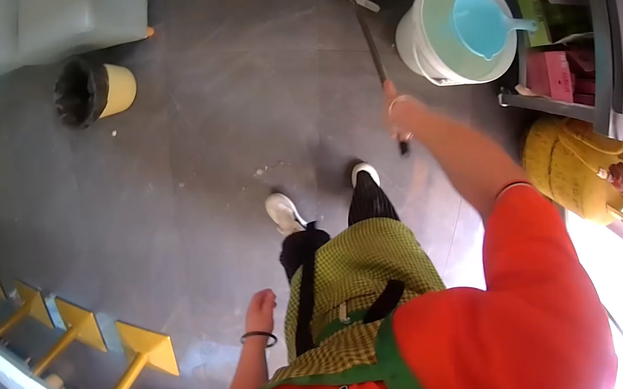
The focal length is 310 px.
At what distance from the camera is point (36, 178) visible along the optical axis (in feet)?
3.98

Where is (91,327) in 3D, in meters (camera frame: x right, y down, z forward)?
(-1.316, 0.862, 1.442)

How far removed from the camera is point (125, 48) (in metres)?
0.98

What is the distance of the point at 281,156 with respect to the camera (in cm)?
113.9

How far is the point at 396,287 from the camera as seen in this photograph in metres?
0.48

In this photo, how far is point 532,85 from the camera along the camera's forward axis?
853mm

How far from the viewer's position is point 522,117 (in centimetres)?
100.0

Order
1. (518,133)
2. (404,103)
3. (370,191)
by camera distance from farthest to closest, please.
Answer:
(518,133) → (370,191) → (404,103)

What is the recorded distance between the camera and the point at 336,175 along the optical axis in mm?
1152

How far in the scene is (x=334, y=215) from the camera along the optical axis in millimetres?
1198

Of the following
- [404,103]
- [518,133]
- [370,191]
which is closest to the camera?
[404,103]

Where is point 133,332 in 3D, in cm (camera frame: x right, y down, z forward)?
(-97.9, 82.2, 144.6)

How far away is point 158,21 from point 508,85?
53.49 inches

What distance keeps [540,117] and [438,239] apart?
0.64 meters

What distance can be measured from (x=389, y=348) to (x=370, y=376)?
1.20 inches

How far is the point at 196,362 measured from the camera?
152.6 cm

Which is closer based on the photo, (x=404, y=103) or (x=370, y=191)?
(x=404, y=103)

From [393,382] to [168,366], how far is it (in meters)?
1.84

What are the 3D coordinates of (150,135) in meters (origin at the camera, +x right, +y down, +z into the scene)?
(-0.660, -0.243, 1.145)

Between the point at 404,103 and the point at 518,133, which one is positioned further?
the point at 518,133

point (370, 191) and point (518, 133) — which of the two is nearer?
point (370, 191)

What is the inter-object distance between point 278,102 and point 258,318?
30.17 inches

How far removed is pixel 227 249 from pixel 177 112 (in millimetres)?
614
